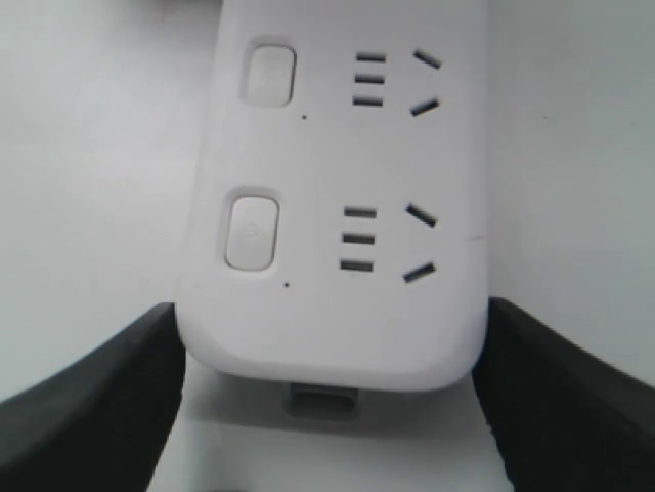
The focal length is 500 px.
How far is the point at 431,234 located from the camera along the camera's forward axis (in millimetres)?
105

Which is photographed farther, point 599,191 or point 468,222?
point 599,191

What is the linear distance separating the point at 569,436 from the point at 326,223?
0.057 meters

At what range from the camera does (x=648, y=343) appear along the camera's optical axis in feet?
0.452

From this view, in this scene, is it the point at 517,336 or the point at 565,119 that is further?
the point at 565,119

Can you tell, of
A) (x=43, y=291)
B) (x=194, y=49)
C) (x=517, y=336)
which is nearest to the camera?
(x=517, y=336)

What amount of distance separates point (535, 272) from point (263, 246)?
0.083m

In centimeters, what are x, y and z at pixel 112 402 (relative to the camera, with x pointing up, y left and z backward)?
(-2.9, 3.5, -8.3)

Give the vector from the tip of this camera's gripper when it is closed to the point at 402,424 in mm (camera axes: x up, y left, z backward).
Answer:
(-21, -18, -12)

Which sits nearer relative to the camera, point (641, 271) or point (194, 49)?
point (641, 271)

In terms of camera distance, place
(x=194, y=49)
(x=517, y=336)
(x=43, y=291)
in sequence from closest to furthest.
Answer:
(x=517, y=336)
(x=43, y=291)
(x=194, y=49)

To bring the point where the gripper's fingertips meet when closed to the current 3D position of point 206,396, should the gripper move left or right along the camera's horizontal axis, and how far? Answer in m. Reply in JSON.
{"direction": "left", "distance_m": 0.033}

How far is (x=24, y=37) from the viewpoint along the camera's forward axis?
0.549ft

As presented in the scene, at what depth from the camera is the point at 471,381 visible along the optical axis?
0.443 feet

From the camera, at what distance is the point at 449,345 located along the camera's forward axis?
101mm

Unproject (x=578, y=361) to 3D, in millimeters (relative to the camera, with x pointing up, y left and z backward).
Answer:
(-23, -43, -86)

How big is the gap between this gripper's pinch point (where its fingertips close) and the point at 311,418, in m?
0.024

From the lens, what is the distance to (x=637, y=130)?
15.6 cm

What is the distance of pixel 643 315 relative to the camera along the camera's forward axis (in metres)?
0.140

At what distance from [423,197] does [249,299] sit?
1.67 inches

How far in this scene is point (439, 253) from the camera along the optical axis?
10.4 cm

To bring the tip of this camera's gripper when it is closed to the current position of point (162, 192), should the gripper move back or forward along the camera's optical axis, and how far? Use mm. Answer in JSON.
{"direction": "forward", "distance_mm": 32}

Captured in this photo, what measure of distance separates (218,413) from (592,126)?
0.452ft

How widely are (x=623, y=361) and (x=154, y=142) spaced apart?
148 mm

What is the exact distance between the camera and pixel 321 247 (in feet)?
0.343

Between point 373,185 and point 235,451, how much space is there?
7.8 cm

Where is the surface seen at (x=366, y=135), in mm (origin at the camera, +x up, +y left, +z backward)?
(19, -9, -111)
